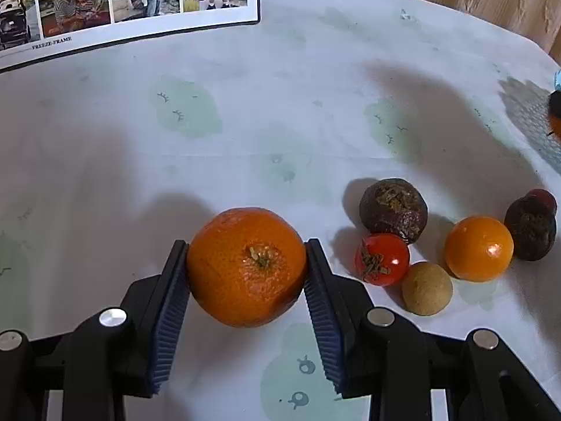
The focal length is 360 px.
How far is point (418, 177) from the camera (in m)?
0.219
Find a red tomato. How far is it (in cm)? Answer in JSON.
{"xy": [381, 261], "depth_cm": 15.0}
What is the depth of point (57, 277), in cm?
14.6
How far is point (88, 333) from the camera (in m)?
0.067
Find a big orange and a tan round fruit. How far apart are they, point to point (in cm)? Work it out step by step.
Big orange: pixel (245, 261), depth ≈ 9.8 cm
Tan round fruit: pixel (426, 287), depth ≈ 14.3 cm
Gap across the image ≈ 8.9 cm
Depth gap = 14.3 − 9.8 = 4.5 cm
Total distance = √(gap across the image² + depth gap²) = √(8.9² + 4.5²) = 10.0 cm
